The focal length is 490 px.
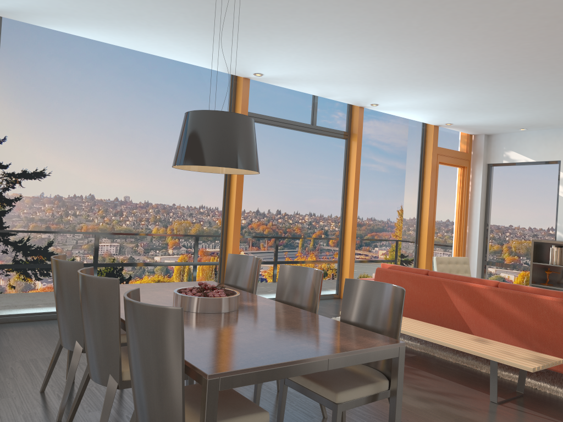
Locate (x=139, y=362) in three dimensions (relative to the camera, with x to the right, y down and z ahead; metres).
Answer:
(-0.57, 0.63, 1.96)

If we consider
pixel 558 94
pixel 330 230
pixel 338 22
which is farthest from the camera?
pixel 330 230

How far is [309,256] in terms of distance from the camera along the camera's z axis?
7638 millimetres

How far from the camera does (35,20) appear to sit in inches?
195

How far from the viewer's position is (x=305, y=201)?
7.57 m

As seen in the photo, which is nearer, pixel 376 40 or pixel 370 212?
pixel 376 40

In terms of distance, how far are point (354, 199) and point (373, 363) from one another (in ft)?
17.0

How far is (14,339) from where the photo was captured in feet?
15.0

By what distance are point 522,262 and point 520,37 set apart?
5.69 meters

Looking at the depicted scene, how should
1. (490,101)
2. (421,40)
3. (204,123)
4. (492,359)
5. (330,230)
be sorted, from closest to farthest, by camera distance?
(204,123) → (492,359) → (421,40) → (490,101) → (330,230)

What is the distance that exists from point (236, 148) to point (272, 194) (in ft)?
13.9

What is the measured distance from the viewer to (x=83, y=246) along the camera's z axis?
222 inches

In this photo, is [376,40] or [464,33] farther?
[376,40]

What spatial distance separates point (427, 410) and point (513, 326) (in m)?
1.30

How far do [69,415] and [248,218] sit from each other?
4316 millimetres

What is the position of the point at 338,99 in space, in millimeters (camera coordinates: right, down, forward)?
(889, -1656, 7542)

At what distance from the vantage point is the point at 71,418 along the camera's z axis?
2830 millimetres

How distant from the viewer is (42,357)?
413 cm

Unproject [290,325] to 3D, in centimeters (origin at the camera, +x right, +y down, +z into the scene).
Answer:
(5, 68, 279)

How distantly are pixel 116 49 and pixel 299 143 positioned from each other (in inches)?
116

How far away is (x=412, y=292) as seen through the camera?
511cm

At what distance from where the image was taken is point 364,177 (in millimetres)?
8304
